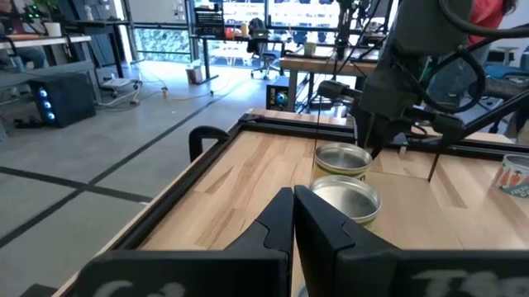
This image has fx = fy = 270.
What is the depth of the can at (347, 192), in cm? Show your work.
Actual size ≈ 6.4 cm
Edge pixels: (323, 176), (377, 213)
Apparent size = √((377 - 323)² + (213 - 176)²) = 65 px
Distance = focal length × actual size / apparent size = 270 × 6.4 / 65 = 26.6 cm
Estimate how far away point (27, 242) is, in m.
1.45
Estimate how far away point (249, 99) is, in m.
3.88
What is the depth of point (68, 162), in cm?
221.7
